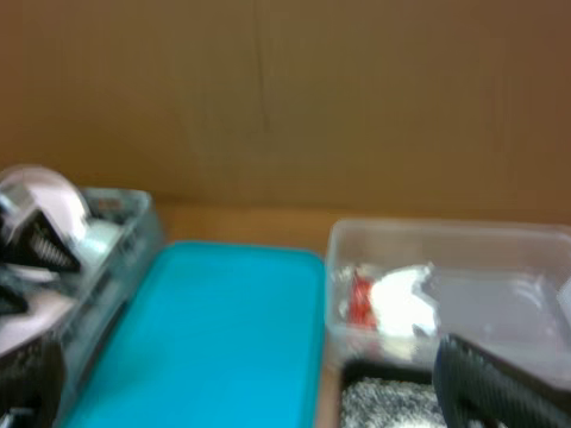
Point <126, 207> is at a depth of 69.2 cm.
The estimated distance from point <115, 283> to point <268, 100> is 37.8 cm.
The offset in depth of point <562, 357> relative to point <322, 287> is -18.4 cm.
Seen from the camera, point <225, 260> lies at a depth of 67.4 cm.
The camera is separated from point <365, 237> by 58.2 cm.
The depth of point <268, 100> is 62.5 cm.
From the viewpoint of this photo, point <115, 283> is 57.7 cm away.
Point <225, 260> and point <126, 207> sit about 21.2 cm from each other.
